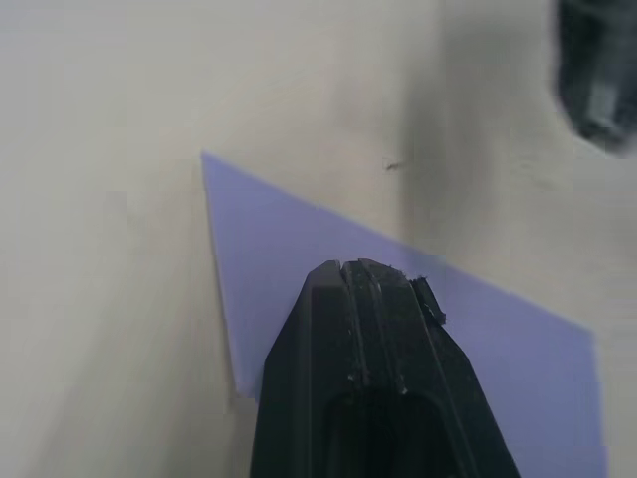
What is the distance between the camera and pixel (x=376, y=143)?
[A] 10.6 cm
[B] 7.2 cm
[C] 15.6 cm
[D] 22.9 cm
[C]

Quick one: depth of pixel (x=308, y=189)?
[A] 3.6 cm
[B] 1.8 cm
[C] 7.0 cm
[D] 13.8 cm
[D]

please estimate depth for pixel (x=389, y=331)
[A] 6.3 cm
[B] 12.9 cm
[A]

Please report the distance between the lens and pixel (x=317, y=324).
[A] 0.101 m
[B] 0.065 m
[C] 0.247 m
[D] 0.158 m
[B]

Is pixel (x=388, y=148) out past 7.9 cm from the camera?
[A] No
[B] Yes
[B]

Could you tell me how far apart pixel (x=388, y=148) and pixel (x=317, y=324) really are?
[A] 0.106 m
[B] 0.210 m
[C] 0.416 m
[A]

